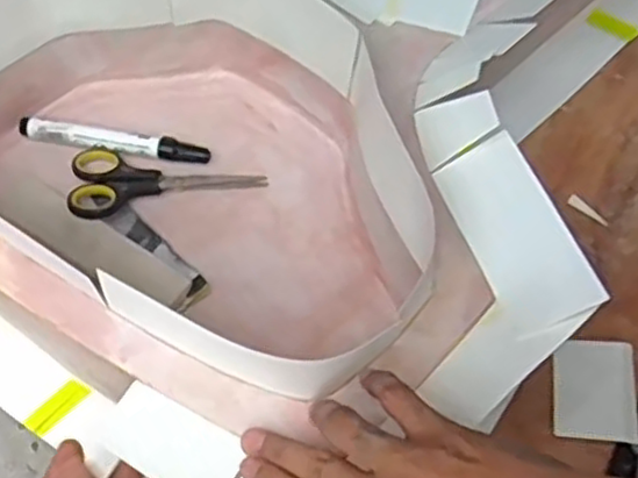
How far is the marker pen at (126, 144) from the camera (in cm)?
58.0
